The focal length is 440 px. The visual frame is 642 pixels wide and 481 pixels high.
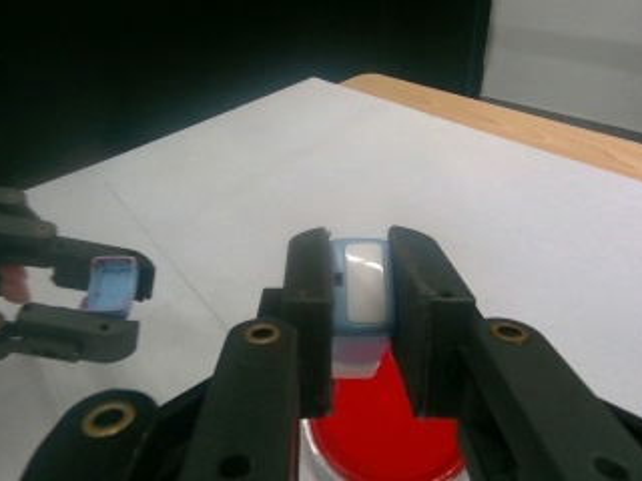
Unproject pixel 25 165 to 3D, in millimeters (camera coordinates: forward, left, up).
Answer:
(532, 364, 93)

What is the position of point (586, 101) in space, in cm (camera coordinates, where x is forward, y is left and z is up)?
(141.4, -86.7, 45.5)

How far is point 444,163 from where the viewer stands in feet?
1.22

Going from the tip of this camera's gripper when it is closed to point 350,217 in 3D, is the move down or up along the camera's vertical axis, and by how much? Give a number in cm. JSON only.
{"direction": "up", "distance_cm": 2.4}

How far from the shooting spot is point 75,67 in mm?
559

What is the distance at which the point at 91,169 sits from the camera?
438mm

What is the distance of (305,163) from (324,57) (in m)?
0.63

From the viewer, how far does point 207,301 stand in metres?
0.28

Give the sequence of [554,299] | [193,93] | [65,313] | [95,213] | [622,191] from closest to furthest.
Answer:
1. [65,313]
2. [554,299]
3. [622,191]
4. [95,213]
5. [193,93]

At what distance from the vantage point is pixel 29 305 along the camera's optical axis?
0.15 m

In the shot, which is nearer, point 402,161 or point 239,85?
point 402,161

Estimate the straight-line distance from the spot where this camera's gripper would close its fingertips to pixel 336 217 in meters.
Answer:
0.22

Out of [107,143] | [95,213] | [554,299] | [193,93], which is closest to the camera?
[554,299]

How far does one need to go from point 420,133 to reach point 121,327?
337 millimetres

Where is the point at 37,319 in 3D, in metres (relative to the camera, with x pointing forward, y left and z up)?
(0.150, 0.098, -0.027)

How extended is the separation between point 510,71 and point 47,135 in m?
1.47

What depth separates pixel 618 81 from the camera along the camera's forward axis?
1.33 m

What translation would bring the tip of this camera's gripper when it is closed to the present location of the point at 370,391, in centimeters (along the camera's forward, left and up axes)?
(9.0, -1.4, -6.4)

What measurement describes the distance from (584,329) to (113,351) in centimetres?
22.6

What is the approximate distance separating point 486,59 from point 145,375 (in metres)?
1.64

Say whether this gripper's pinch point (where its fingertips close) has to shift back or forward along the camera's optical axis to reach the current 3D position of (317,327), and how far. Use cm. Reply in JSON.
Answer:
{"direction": "back", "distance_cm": 4.4}

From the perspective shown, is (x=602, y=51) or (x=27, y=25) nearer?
(x=27, y=25)

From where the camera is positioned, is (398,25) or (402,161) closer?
(402,161)

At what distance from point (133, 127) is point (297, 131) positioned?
31.3 cm

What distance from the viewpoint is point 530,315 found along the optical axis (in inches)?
9.45

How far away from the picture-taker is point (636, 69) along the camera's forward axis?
50.85 inches

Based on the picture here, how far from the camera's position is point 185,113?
697 mm
